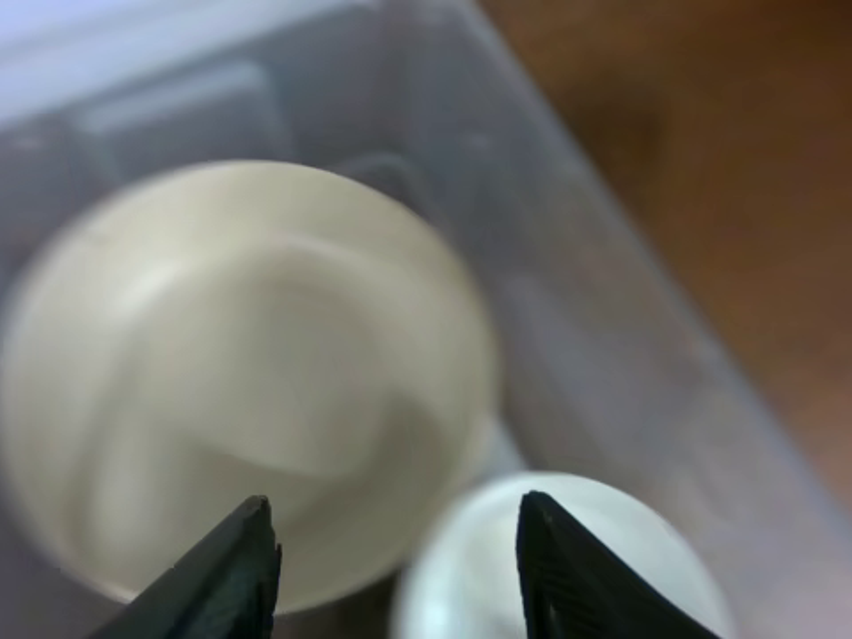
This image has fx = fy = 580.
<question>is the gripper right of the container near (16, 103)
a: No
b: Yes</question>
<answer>b</answer>
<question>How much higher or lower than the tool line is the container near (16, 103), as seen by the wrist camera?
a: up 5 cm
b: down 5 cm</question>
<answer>a</answer>
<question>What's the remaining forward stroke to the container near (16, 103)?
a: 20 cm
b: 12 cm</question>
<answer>a</answer>
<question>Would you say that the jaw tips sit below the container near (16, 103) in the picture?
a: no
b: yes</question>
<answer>b</answer>
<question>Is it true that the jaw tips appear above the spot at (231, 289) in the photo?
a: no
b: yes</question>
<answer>a</answer>
